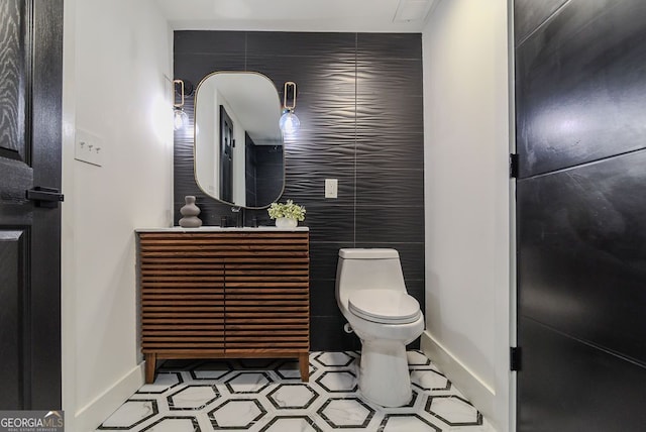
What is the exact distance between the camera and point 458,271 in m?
1.60

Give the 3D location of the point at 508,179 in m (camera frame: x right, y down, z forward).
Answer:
(0.75, -0.15, 1.18)

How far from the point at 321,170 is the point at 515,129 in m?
1.18

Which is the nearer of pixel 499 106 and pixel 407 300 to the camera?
pixel 499 106

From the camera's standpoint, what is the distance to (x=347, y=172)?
2.06 m

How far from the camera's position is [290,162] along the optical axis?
205 centimetres

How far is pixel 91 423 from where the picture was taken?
1.21 metres

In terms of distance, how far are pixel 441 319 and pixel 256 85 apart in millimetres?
1988

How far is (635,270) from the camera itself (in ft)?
2.41

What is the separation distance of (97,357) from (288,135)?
62.9 inches

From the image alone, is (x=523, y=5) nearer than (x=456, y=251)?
Yes

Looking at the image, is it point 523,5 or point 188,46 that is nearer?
point 523,5

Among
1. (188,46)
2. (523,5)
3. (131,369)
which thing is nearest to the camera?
(523,5)

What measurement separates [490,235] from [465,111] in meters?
0.67

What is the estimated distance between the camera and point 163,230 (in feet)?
5.18

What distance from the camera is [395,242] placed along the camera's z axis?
2061 mm

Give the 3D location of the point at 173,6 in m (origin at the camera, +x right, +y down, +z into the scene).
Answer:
(-0.94, -1.32, 1.83)

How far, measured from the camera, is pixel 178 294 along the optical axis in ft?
5.15

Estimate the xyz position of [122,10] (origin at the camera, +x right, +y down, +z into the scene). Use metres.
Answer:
(-1.02, -1.04, 1.48)

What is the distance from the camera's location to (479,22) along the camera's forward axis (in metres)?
1.38

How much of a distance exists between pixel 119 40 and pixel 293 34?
1086 millimetres

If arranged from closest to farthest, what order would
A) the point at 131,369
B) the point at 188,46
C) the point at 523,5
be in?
the point at 523,5 → the point at 131,369 → the point at 188,46

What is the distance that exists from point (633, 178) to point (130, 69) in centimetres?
209
